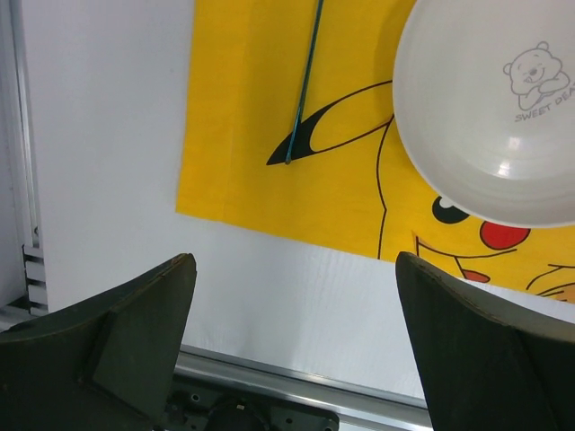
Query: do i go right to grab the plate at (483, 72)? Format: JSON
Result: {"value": true}
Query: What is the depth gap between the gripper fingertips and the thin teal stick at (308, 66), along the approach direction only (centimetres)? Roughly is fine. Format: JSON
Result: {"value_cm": 17}
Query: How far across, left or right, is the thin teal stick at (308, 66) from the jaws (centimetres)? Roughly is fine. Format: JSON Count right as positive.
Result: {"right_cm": 1}
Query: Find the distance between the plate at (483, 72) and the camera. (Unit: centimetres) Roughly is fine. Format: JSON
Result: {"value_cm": 24}
